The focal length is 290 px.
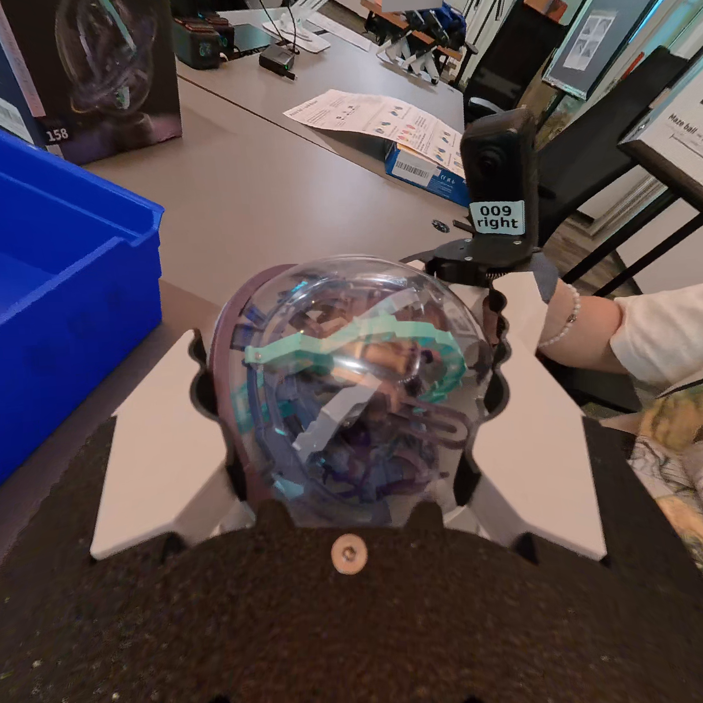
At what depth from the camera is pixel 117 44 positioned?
0.284 meters

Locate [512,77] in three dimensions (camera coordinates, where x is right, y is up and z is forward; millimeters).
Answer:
(1250, 2131, 2291)

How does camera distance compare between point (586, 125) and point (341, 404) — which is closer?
point (341, 404)

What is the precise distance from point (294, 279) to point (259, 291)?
0.056ft

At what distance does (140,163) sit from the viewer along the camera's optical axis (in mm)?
346

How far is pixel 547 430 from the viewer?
7.8cm

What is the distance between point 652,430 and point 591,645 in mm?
405

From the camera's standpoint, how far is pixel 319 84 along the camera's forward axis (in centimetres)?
73.8

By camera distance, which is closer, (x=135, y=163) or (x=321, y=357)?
(x=321, y=357)

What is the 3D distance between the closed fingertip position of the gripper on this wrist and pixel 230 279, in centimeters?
19.5

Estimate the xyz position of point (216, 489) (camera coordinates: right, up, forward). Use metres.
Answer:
(-0.030, -0.031, 0.065)

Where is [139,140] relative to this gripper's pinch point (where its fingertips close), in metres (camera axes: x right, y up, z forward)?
(-0.254, 0.238, 0.200)

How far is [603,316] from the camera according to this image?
349mm

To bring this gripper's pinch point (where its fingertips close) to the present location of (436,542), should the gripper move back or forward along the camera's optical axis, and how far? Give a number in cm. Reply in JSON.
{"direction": "back", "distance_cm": 10.1}

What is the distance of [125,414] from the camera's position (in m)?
0.082

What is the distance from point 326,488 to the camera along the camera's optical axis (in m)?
0.113

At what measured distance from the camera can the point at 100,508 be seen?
6.0cm

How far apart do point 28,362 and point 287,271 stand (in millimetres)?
126

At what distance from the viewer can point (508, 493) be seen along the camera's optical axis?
63 mm

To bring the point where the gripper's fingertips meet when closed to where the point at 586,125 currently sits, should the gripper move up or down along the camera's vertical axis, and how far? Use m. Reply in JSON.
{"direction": "up", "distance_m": 0.726}

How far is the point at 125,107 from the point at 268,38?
760 millimetres

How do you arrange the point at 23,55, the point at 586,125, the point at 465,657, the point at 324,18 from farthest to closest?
the point at 324,18 > the point at 586,125 > the point at 23,55 > the point at 465,657

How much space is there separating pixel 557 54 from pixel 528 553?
5.824ft

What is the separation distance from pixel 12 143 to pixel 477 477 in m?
0.281

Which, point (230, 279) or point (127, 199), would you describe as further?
point (230, 279)

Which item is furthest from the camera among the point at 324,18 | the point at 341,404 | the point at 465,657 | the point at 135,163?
the point at 324,18

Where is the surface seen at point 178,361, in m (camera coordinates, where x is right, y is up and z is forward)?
(-0.060, -0.004, 0.102)
